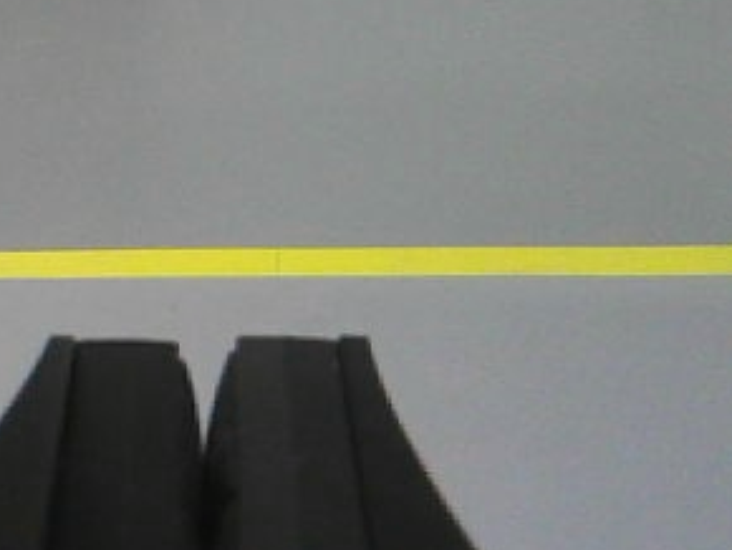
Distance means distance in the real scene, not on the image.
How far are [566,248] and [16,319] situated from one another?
66.1 centimetres

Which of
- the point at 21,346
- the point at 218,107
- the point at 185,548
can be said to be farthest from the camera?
the point at 218,107

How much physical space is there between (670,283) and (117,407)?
1.436m

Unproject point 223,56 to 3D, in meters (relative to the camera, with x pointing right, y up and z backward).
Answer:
(-0.218, 0.335, -1.897)

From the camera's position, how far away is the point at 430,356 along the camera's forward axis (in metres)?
1.402

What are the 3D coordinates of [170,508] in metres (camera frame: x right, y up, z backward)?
(-0.017, -0.020, -0.108)

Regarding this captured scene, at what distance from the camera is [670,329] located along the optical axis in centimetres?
144.9

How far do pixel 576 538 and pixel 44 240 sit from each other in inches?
28.58

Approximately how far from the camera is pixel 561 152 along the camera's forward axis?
5.619 feet

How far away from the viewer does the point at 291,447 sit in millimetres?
112

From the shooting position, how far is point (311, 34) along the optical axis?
1.957m

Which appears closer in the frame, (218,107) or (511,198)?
(511,198)

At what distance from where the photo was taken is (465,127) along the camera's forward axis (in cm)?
176.0

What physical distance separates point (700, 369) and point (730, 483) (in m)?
0.152

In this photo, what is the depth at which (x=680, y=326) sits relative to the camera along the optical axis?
145.3 cm

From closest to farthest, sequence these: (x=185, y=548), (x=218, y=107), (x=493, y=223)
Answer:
(x=185, y=548) → (x=493, y=223) → (x=218, y=107)

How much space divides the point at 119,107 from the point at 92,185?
193 millimetres

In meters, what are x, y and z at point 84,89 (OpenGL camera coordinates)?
(-0.419, 0.274, -1.820)

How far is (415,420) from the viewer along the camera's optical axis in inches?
51.10

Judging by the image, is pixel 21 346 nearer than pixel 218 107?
Yes

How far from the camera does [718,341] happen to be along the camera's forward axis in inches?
56.55

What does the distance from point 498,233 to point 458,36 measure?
1.621ft

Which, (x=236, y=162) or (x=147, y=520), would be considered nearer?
(x=147, y=520)
